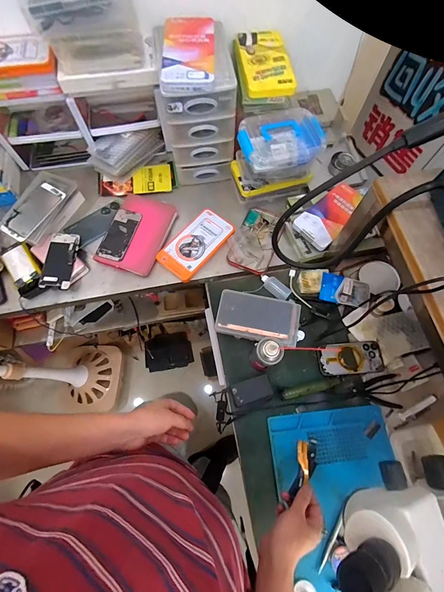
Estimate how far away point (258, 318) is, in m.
0.649
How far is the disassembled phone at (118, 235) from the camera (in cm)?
71.5
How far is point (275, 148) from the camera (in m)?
0.613
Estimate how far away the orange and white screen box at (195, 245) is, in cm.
71.5
